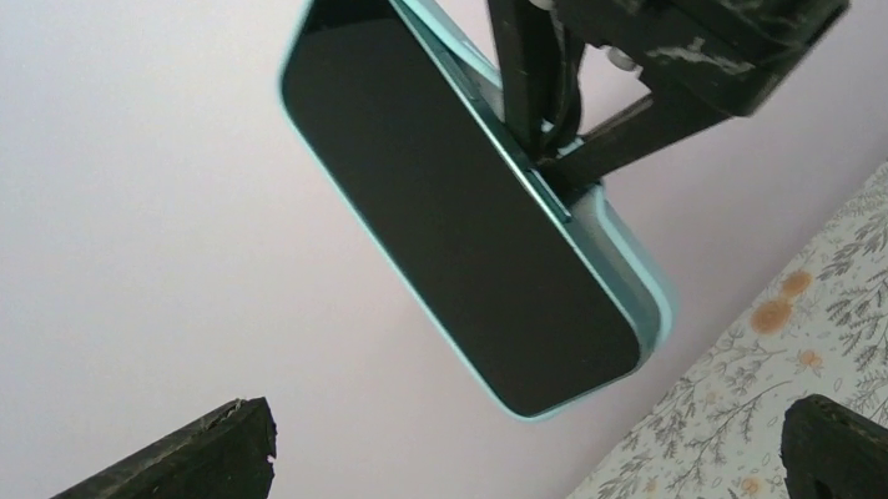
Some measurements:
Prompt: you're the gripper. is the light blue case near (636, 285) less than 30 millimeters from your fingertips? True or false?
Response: false

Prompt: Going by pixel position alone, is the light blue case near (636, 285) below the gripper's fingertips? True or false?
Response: false

